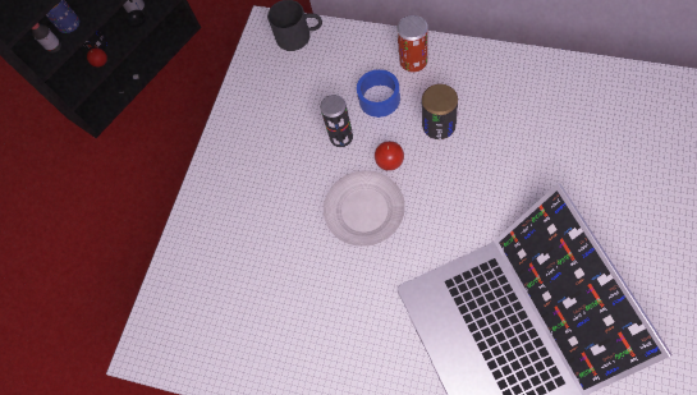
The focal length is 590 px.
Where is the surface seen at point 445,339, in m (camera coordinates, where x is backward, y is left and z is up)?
(-1.103, -0.183, -0.266)

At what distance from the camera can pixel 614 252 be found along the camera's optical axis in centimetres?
114.0

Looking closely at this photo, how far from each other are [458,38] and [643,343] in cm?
79.4

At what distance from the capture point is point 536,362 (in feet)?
3.495

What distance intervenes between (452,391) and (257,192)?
57.5cm

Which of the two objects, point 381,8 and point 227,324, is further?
point 381,8

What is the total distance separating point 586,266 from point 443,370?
318mm

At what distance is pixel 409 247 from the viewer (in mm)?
1198

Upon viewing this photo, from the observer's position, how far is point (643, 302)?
3.592 feet

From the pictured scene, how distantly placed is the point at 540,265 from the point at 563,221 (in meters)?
0.102

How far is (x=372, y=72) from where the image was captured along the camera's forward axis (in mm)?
1323

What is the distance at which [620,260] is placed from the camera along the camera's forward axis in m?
1.133

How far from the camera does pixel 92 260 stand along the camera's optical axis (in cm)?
229.1

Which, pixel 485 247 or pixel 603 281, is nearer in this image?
pixel 603 281

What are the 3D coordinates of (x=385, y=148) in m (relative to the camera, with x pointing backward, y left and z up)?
(-1.229, -0.078, 0.101)

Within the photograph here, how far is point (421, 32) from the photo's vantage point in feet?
4.131
